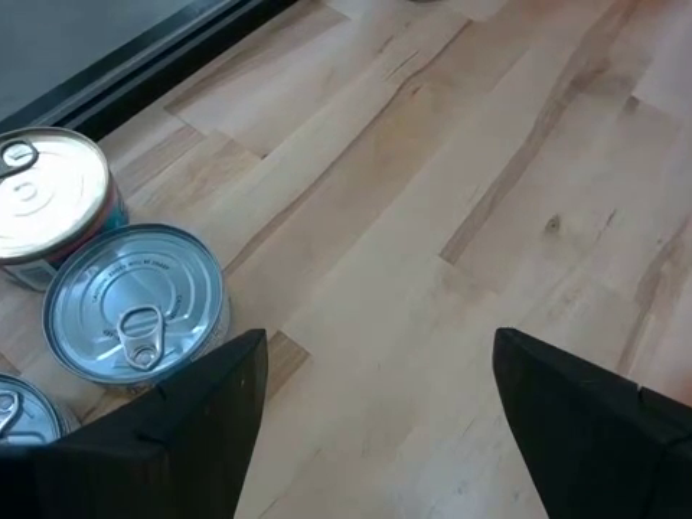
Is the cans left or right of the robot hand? left
